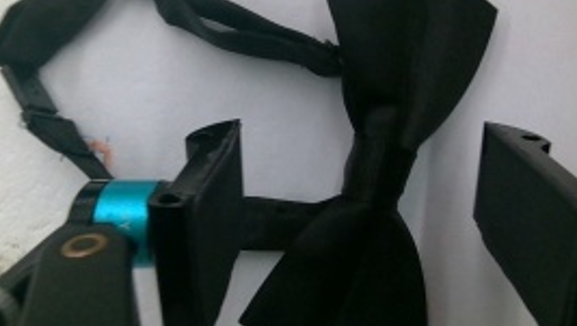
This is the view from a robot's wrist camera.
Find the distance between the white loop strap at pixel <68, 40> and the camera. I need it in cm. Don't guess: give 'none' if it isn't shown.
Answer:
none
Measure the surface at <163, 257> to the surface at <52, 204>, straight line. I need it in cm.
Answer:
9 cm.
